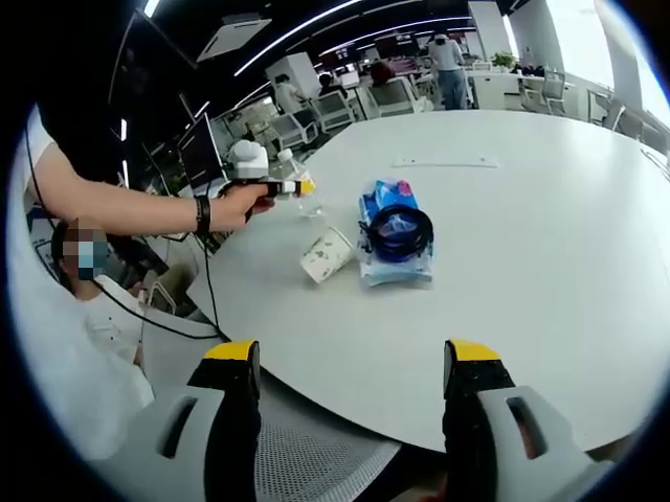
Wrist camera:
Which has less clearance from the photo's bottom edge, the white paper cup or the bottle @ <296, 173>?

the white paper cup

Which is nearer to bumping into the top border of the picture: the bottle @ <296, 173> or the white paper cup?

the bottle

